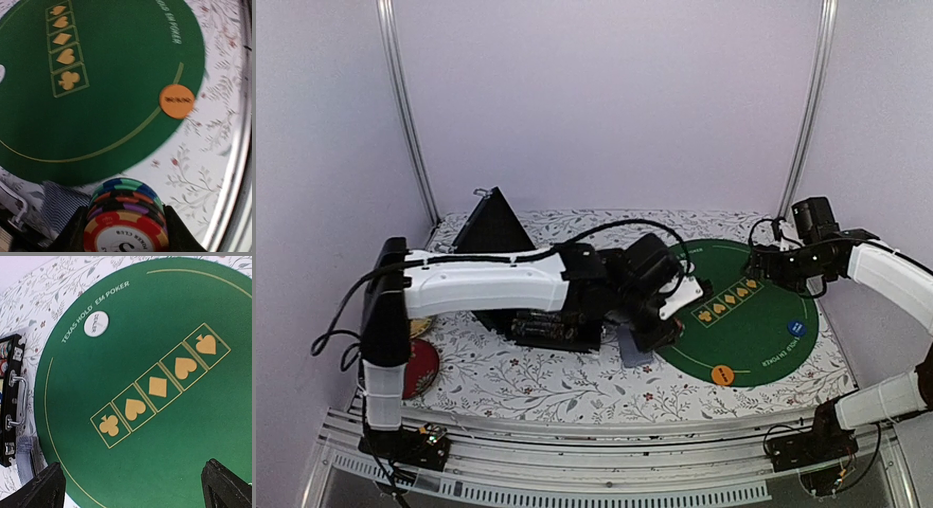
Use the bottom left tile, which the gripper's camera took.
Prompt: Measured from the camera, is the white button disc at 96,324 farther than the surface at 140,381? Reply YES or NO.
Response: YES

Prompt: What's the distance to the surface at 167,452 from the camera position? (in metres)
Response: Somewhere near 0.223 metres.

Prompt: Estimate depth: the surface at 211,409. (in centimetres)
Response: Estimated at 21.2 centimetres.

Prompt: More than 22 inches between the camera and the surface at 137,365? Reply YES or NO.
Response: NO

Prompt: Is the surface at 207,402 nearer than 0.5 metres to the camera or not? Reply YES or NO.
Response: YES

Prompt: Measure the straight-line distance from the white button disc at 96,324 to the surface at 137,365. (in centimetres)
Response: That's roughly 10.8 centimetres.

